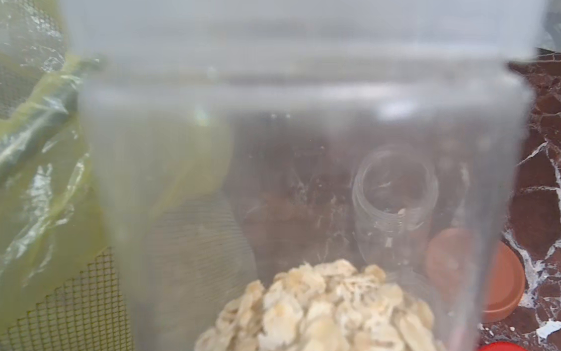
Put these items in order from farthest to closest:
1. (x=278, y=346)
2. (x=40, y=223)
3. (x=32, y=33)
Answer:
(x=32, y=33), (x=40, y=223), (x=278, y=346)

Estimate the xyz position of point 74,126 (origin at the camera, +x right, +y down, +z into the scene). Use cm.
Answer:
(-7.2, -1.6, 13.0)

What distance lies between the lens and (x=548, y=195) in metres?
0.351

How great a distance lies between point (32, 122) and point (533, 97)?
0.555 m

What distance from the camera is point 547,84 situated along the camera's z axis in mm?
451

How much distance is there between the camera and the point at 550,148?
1.270ft

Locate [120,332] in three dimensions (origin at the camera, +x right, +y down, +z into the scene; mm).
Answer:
(-91, 86, 202)

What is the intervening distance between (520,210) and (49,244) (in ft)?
1.373

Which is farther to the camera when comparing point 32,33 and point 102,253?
point 32,33

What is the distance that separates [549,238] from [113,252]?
15.71 inches

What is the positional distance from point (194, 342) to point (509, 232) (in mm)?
379

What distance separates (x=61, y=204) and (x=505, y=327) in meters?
0.351

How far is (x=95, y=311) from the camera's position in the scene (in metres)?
0.179

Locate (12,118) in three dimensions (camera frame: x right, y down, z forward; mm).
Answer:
(-85, -17, 121)

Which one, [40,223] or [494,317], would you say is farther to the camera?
[494,317]

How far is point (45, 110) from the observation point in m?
0.125

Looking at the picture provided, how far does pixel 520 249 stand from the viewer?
12.73 inches

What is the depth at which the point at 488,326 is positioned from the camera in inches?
11.34

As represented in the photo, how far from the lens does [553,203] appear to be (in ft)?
1.127

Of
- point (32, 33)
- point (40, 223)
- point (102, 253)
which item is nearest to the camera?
point (40, 223)

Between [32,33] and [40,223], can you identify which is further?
[32,33]

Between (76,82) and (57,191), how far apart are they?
3.8 cm

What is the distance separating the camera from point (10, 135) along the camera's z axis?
0.385 ft
